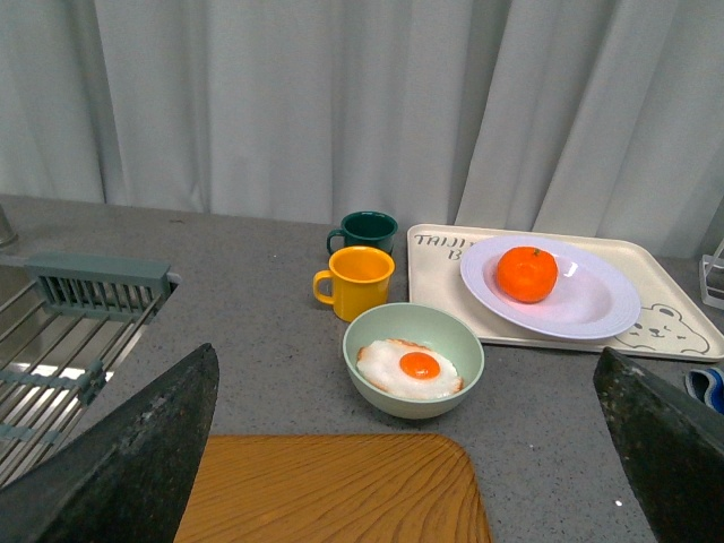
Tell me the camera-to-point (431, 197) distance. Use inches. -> around 28 in
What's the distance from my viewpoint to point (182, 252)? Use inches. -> around 26 in
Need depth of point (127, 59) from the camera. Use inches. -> around 25 in
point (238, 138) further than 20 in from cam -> yes
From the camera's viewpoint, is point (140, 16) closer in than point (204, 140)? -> yes
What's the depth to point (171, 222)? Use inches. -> around 29 in
